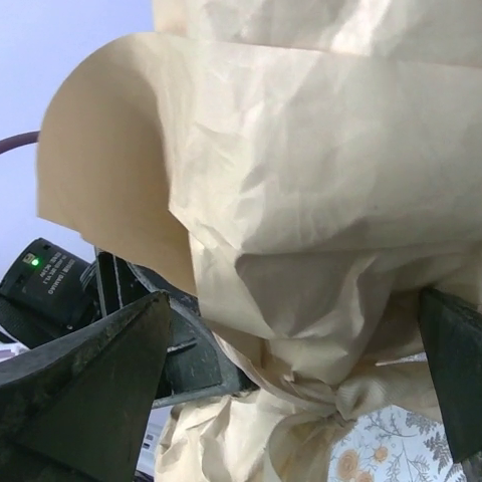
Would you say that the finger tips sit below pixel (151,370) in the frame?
No

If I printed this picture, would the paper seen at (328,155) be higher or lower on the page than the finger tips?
Higher

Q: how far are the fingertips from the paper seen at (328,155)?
Approx. 6.8cm

